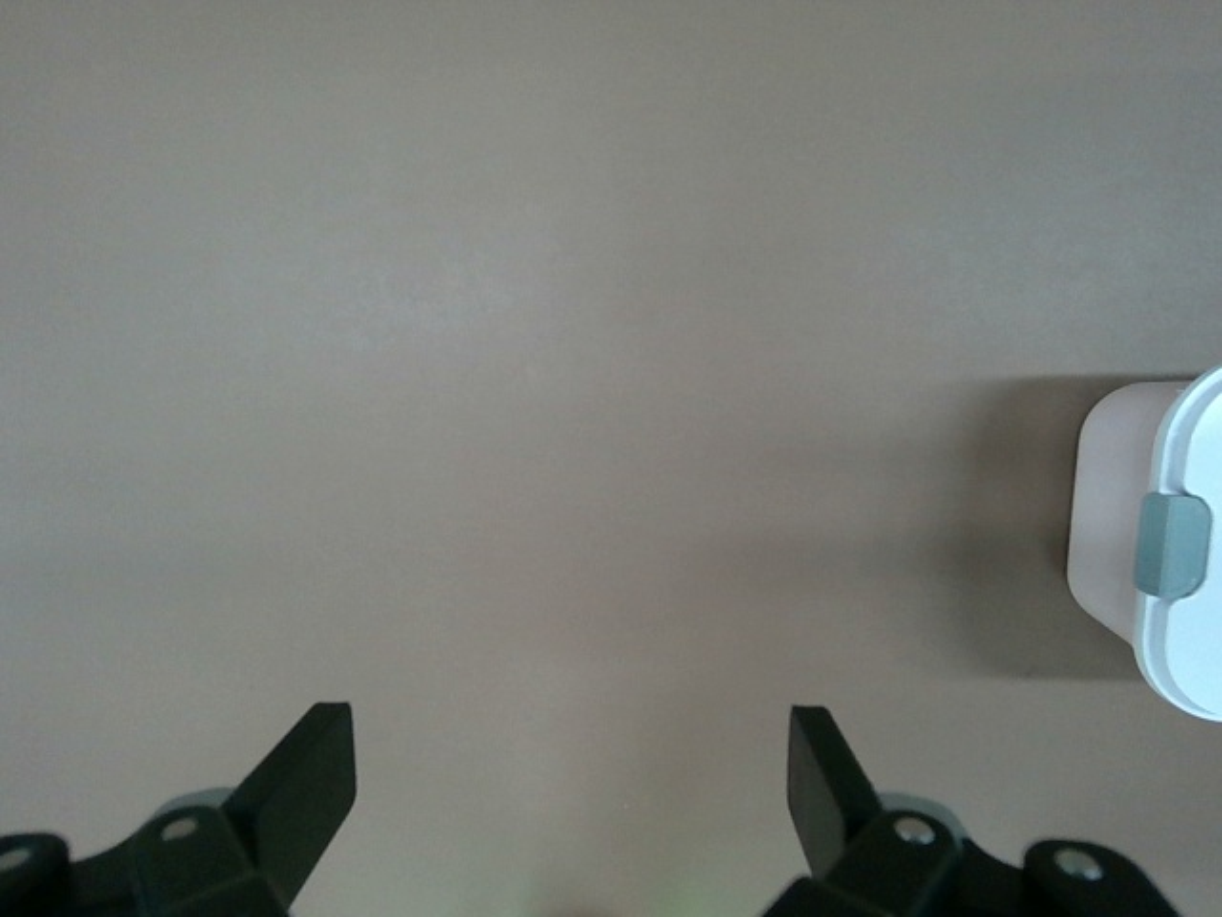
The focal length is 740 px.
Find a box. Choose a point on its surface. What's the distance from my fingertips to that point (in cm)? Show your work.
Where the fingertips would meet: pixel (570, 746), depth ~ 16.4 cm
Box: pixel (1184, 652), depth ~ 46.6 cm
Forward = object depth - fingertip depth = 46.6 - 16.4 = 30.2 cm
Right of the fingertips ~ 37.1 cm
Down from the fingertips ~ 5.6 cm
Distance = sqrt(forward**2 + right**2 + down**2) = sqrt(30.2**2 + 37.1**2 + 5.6**2) = 48.2 cm
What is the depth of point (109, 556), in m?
0.645
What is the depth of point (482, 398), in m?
0.613
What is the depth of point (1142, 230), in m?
0.576
